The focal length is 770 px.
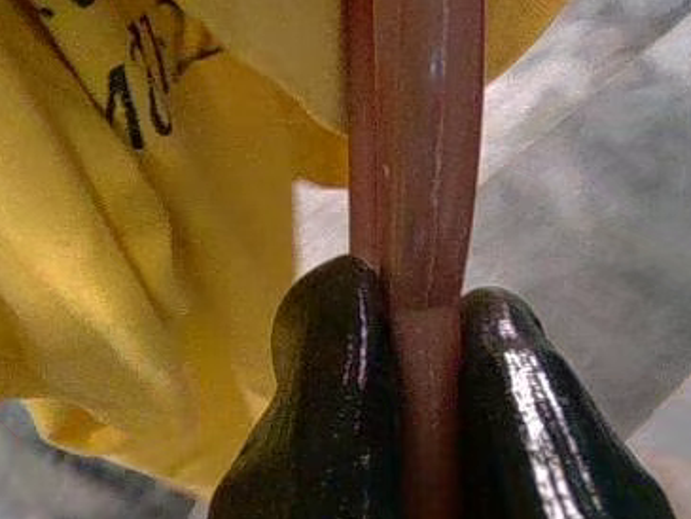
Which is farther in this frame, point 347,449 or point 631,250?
point 631,250

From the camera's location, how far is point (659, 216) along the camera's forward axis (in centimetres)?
85.5

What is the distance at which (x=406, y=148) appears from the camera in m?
0.090

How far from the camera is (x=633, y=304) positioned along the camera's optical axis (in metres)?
0.808

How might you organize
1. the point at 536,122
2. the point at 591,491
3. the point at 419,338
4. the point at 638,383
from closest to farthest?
the point at 591,491, the point at 419,338, the point at 638,383, the point at 536,122

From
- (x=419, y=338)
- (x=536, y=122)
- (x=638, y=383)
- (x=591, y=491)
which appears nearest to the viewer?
(x=591, y=491)

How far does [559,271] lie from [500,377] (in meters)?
0.776

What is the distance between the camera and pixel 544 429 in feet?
0.218

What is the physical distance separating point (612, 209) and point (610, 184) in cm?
3.2

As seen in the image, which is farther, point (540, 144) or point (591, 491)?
point (540, 144)

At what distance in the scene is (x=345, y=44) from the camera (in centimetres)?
12.0

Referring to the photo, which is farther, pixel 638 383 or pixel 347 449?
pixel 638 383

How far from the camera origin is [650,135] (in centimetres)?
89.8

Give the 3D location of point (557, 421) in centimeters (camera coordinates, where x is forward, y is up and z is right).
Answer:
(6.7, -1.5, 1.9)

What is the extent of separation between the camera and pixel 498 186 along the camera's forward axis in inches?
33.85

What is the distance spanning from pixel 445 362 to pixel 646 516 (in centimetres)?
2.6

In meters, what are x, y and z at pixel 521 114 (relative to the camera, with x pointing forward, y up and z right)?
(0.900, 0.168, 0.207)

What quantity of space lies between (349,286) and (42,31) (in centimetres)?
8.0

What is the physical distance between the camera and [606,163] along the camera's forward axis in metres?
0.879

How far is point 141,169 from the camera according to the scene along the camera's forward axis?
0.156 meters

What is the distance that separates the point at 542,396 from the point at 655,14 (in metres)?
1.027

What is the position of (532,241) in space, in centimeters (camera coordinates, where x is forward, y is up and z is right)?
(83.2, 1.8, 20.5)
